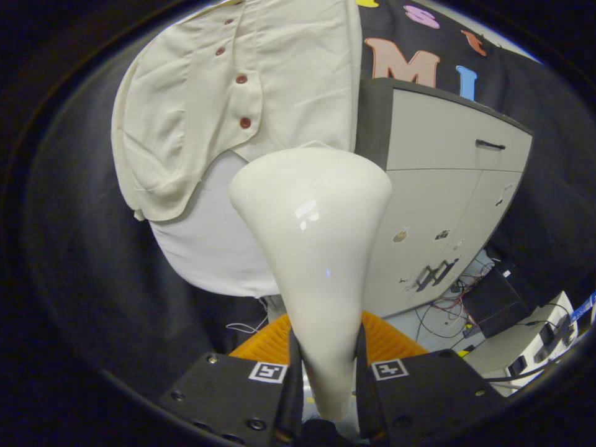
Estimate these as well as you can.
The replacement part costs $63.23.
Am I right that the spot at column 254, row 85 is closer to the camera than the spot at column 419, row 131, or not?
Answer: yes
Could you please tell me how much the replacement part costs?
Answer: The replacement part costs $63.23.
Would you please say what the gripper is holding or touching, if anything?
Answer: A glossy white vase-like object
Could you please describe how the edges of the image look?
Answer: The edges are dark and curved, as in a view through a fisheye lens.
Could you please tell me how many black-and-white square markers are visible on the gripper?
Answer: Two
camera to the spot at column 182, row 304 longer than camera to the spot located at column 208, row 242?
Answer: yes
